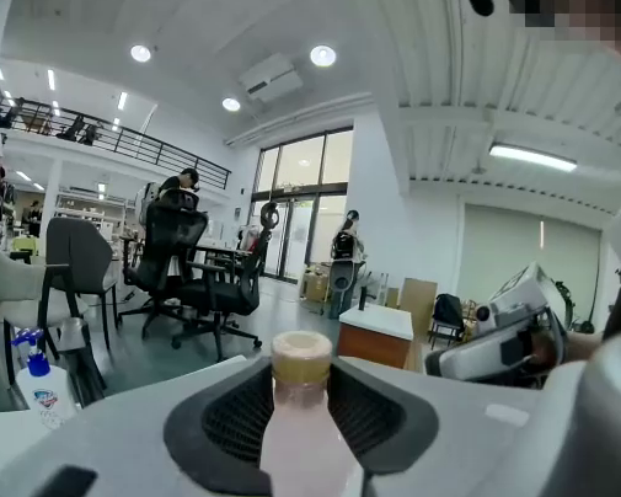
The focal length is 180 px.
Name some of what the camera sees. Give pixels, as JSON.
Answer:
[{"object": "soap bottle", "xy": [41, 383]}]

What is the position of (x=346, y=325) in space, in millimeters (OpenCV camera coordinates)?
(206, 434, 990)

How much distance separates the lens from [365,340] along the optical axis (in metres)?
0.925

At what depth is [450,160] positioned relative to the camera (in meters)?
2.510

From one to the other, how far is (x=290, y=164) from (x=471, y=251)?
211.24 inches

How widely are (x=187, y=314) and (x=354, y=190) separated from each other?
3.982 m

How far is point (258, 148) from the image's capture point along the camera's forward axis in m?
6.373

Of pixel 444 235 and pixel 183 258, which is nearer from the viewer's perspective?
pixel 183 258

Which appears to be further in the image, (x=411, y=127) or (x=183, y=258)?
(x=411, y=127)

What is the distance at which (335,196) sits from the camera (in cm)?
488.8

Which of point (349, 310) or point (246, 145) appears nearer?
point (349, 310)

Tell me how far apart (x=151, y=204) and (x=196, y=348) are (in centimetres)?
107.2

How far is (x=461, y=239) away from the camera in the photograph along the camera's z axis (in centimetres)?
303.2

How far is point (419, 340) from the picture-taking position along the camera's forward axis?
2646 mm

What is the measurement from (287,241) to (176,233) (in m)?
4.324

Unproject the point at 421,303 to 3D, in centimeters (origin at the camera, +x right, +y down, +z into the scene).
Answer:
(212.1, 100.3, 317.0)

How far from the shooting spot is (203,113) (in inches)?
199.13

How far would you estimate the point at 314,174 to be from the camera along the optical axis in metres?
5.253
